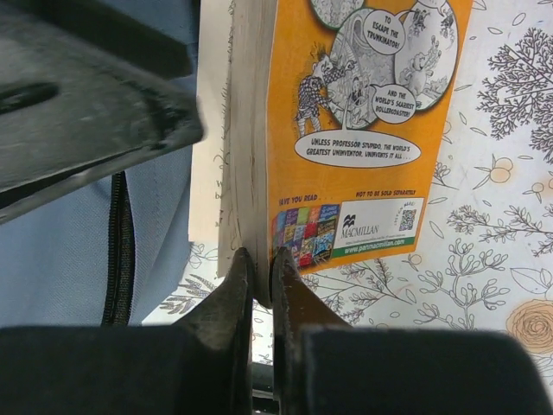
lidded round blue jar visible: nope
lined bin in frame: nope
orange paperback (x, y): 364,105
